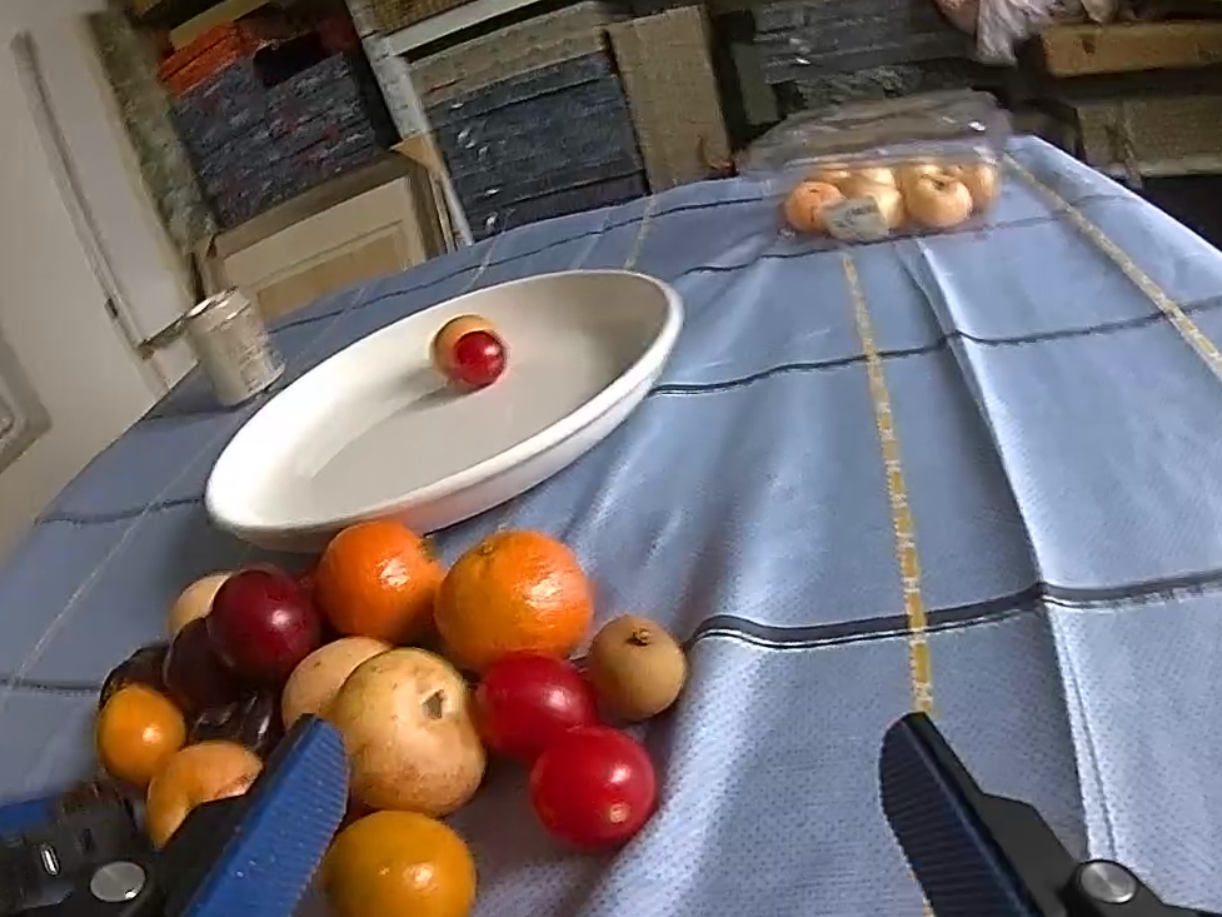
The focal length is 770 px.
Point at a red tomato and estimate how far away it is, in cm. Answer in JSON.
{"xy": [592, 780], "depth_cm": 16.9}
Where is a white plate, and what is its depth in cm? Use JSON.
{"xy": [369, 435], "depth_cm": 41.7}
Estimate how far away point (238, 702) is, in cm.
23.6
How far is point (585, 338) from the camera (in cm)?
42.1
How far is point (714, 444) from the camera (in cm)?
31.1
